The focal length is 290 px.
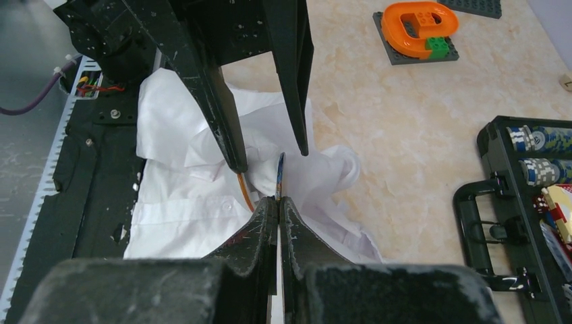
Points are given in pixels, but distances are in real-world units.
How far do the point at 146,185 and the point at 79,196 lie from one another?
82 mm

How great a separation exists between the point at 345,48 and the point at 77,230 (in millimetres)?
501

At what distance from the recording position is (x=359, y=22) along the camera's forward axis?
0.562 meters

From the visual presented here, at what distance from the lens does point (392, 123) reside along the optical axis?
465mm

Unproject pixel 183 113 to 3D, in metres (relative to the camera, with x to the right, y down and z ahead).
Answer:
(-0.142, -0.069, 0.400)

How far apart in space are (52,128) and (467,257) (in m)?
0.601

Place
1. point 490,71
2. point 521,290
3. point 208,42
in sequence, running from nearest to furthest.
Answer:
point 208,42 < point 521,290 < point 490,71

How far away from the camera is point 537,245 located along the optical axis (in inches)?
13.42

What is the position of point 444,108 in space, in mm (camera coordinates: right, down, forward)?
(264, -93, 485)

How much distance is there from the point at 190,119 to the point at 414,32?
43.4cm

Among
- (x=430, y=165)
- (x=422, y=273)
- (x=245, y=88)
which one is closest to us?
(x=422, y=273)

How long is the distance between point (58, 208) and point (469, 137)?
60.0 centimetres

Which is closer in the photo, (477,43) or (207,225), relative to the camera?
(207,225)

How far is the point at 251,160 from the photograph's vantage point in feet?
0.570

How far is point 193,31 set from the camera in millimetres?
141

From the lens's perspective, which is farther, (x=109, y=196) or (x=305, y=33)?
(x=109, y=196)

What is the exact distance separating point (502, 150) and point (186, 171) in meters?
0.434

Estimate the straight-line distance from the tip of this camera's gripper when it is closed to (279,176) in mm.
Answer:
15

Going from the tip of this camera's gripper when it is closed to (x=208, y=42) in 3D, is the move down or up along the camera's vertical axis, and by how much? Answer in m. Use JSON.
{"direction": "up", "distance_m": 0.091}

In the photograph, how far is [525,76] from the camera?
52.8 cm

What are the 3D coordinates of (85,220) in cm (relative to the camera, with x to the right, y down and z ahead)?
(-25.5, 7.2, 36.7)

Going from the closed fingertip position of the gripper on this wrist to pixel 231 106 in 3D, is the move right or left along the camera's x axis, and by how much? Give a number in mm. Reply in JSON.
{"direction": "left", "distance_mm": 28}

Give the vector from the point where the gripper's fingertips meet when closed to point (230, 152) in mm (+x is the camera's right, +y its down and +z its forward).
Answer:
(-26, -27, 7)

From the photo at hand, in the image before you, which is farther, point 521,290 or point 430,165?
point 430,165

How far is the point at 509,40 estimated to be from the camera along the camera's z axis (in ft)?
1.865

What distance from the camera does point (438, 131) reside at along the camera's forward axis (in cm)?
46.4

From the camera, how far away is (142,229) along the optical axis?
0.366 metres
